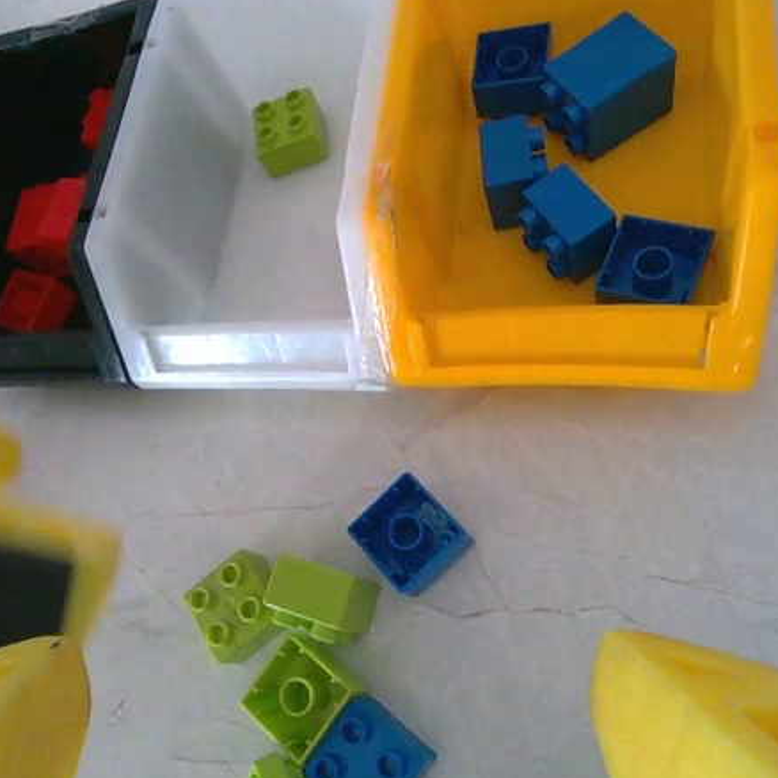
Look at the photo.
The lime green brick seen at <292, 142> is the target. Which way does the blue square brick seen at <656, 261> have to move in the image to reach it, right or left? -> left
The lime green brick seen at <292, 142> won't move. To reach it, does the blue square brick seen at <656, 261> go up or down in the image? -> up
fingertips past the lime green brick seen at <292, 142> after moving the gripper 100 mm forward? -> no
